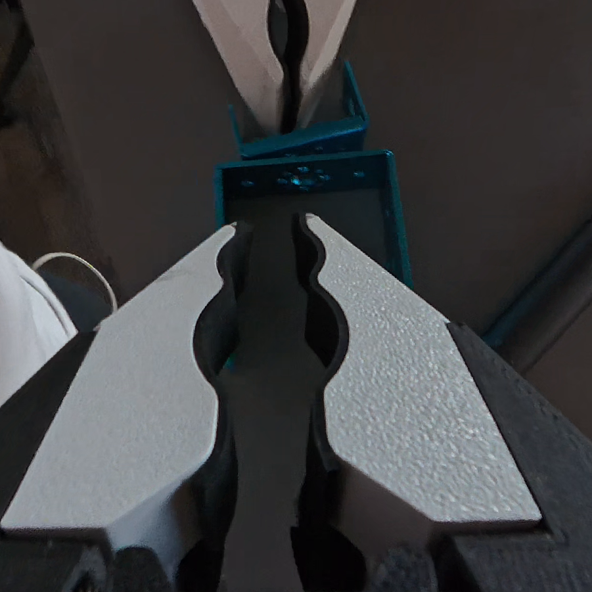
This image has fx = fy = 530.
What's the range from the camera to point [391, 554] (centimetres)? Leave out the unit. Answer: 6
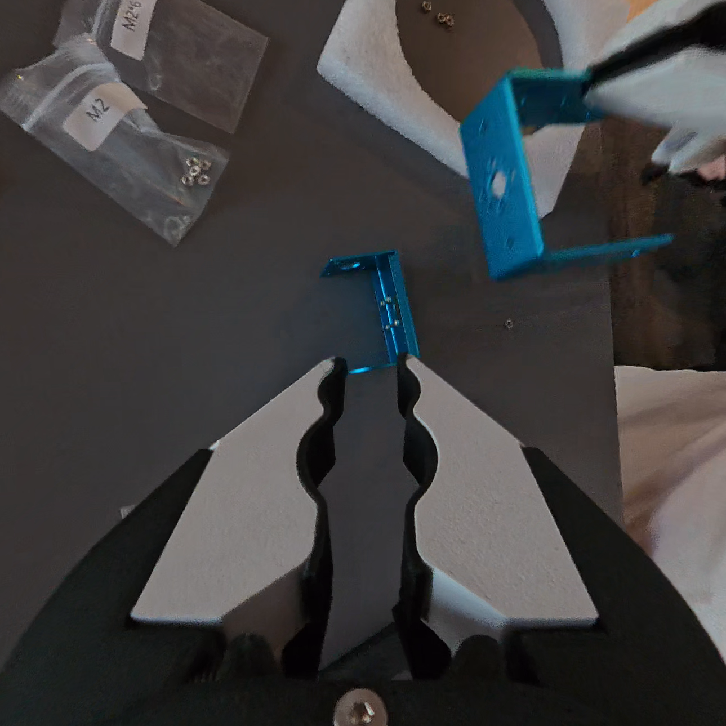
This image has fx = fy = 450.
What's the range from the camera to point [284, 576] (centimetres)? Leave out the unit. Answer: 7
